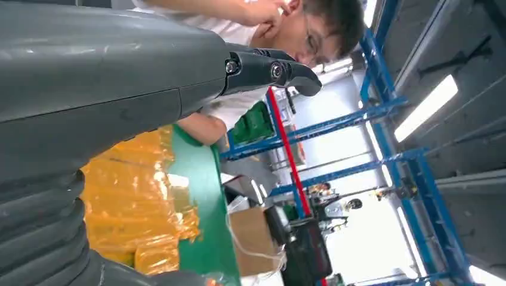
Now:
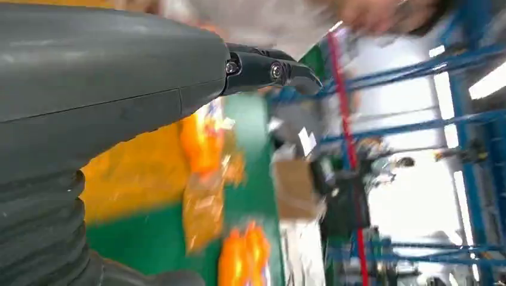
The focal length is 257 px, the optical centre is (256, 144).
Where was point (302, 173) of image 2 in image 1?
[258, 223]
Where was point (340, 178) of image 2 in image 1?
[296, 224]
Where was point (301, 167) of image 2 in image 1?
[256, 215]
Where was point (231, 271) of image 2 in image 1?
out of view
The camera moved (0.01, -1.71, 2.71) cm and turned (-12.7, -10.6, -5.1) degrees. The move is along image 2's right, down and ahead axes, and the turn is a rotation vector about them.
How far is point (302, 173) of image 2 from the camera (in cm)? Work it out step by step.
Match in image 1: (258, 223)
Lens distortion: small
Without the rotation = (258, 223) rotated by (12.7, 10.6, 5.1) degrees = (301, 166)
Parallax in y = 166 - 173 = -7 px, too small to triangulate
Depth by eye: about 77.2 cm
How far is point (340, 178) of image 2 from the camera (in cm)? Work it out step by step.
Match in image 1: (296, 224)
Lens distortion: small
Without the rotation = (296, 224) rotated by (12.7, 10.6, 5.1) degrees = (339, 172)
Parallax in y = 172 - 178 = -6 px, too small to triangulate
Depth by eye: about 145.6 cm
